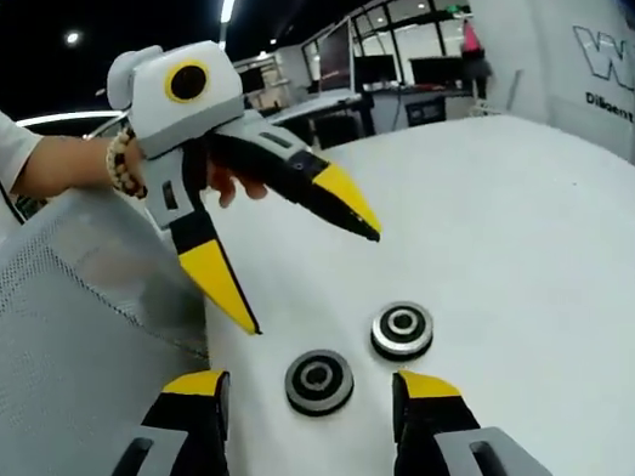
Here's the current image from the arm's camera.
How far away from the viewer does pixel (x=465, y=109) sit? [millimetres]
Approximately 1856 mm

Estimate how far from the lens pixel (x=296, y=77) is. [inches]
Approximately 179.1 in

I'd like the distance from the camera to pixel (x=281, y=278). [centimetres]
Approximately 24.9 cm

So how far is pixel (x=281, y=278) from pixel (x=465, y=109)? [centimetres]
Approximately 245.7 cm

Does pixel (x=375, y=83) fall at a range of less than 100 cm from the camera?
No

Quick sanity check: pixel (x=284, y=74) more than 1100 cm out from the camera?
No

